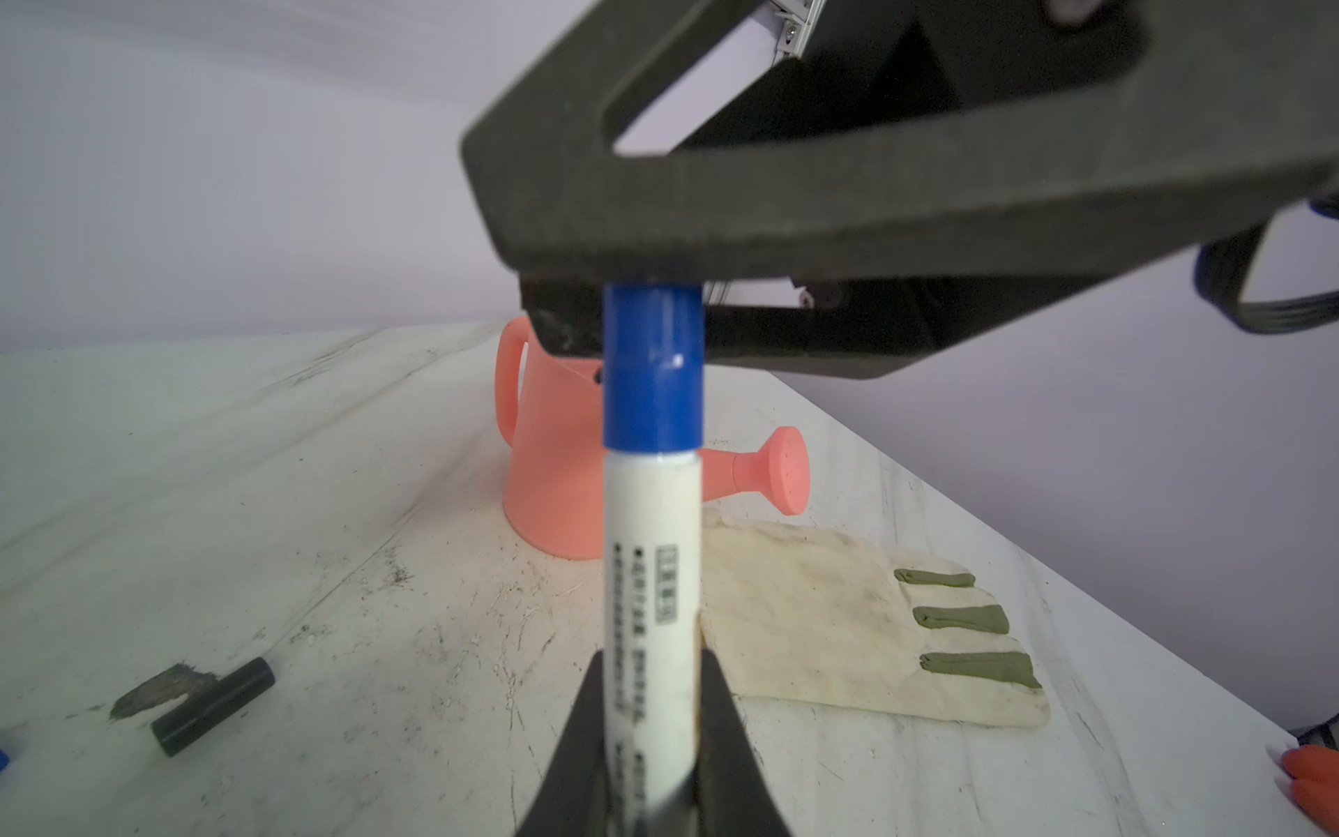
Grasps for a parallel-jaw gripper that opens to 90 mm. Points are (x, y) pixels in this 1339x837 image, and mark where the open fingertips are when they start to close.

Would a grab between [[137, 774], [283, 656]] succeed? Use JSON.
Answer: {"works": true}

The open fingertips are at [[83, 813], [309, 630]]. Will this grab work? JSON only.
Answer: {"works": true}

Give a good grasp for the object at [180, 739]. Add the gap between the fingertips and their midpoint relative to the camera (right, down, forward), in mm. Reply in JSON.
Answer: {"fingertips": [[195, 678], [243, 740]], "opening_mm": 35, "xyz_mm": [-173, 110, 186]}

